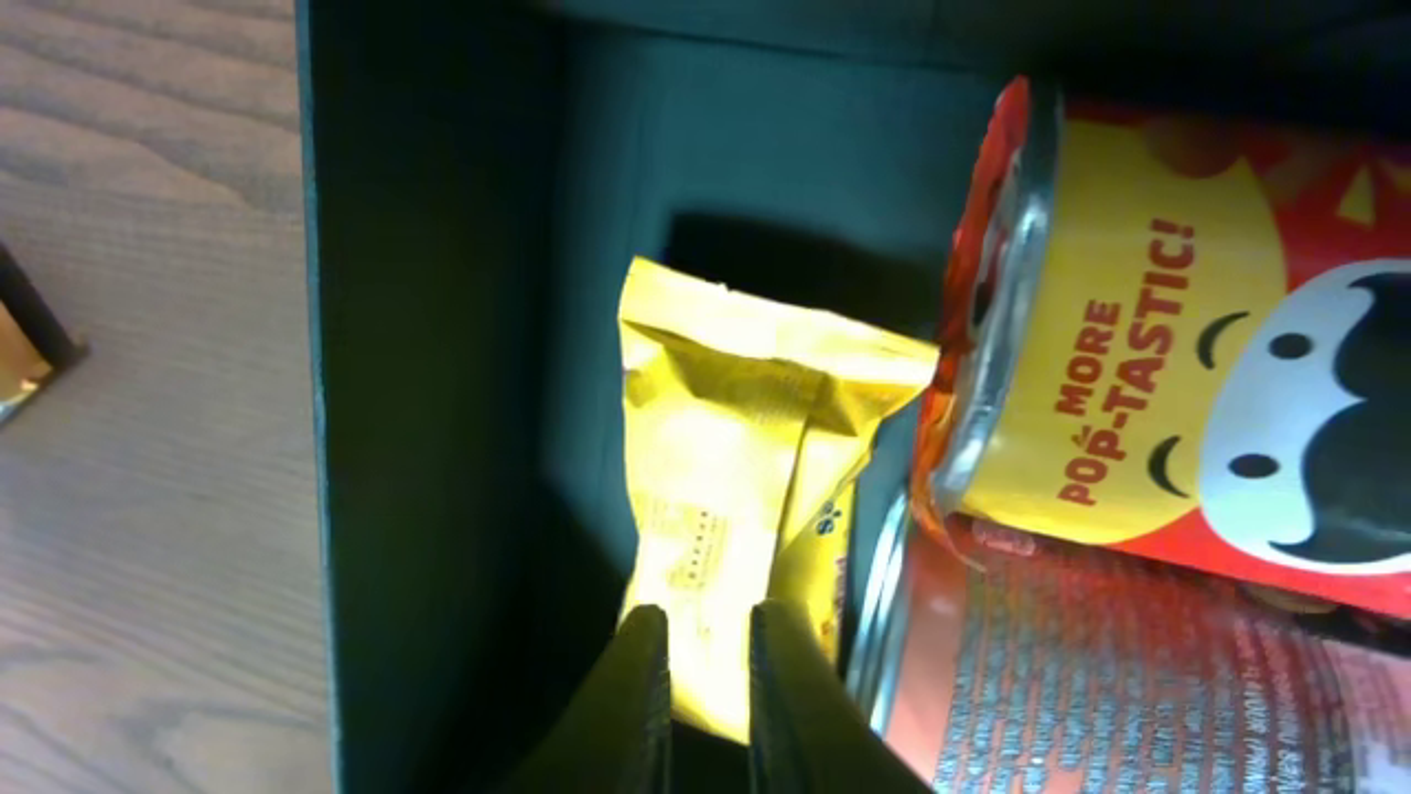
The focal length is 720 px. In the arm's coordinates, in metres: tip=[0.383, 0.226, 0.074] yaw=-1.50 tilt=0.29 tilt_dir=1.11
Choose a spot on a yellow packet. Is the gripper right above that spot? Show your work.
Yellow packet: at (739, 477)
Where the gripper would land: (762, 506)
Offset right in the picture ≈ -0.005 m
Offset up in the picture ≈ 0.004 m
Picture right, in the arm's axes = (cos(yaw), sin(yaw)) = (cos(-1.50), sin(-1.50)) = (0.071, -0.997)
Picture up, in the arm's axes = (-sin(yaw), cos(yaw)) = (0.997, 0.071)
Move = offset right * picture right + offset up * picture up = -0.005 * (0.071, -0.997) + 0.004 * (0.997, 0.071) = (0.004, 0.005) m
Goal = tip + move = (0.383, 0.226) + (0.004, 0.005) = (0.387, 0.231) m
Length of the move = sqrt(0.004^2 + 0.005^2) = 0.006 m
Lined up (within 0.02 m)? 0.006 < 0.02, so yes
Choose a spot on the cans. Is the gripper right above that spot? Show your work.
Cans: at (1193, 420)
Where the gripper would land: (762, 506)
Offset right in the picture ≈ 0.057 m
Offset up in the picture ≈ 0.033 m
Picture right, in the arm's axes = (cos(yaw), sin(yaw)) = (cos(-1.50), sin(-1.50)) = (0.071, -0.997)
Picture up, in the arm's axes = (-sin(yaw), cos(yaw)) = (0.997, 0.071)
Move = offset right * picture right + offset up * picture up = 0.057 * (0.071, -0.997) + 0.033 * (0.997, 0.071) = (0.037, -0.054) m
Goal = tip + move = (0.383, 0.226) + (0.037, -0.054) = (0.420, 0.172) m
Length of the move = sqrt(0.037^2 + (-0.054)^2) = 0.065 m
Lined up (within 0.02 m)? 0.065 >= 0.02, so no
